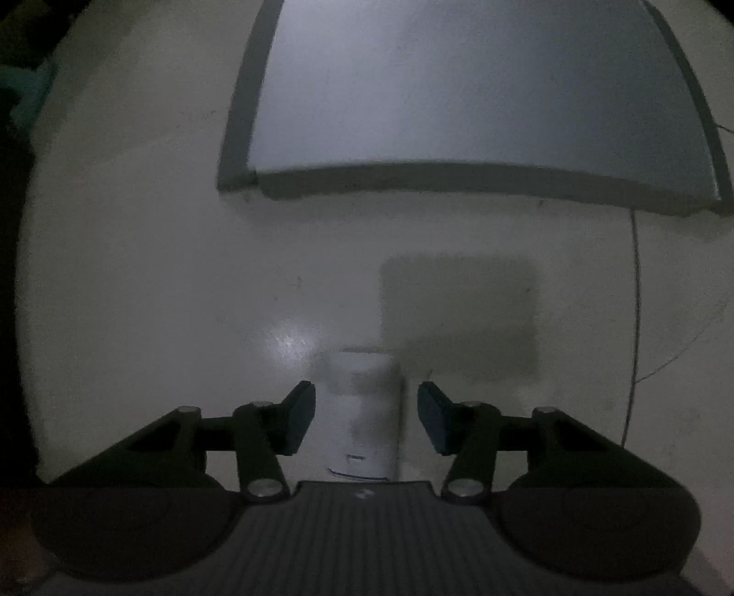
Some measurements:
How far is the flat grey tray at 459,92 from where the picture was taken? Roughly is fine. Tell me briefly. Not visible? Then just say "can't see it".
Close to 7 in.
The remote is less than 16 in from camera, true? True or false? Not visible? Then just say "can't see it".
True
Depth to the spot at pixel 164,380, please. Roughly is fine. Tell me briefly.
Depth: 10 in.
Distance of the spot at pixel 92,333 from the lens? Roughly is fine. Answer in a sentence.
It's 10 in away.
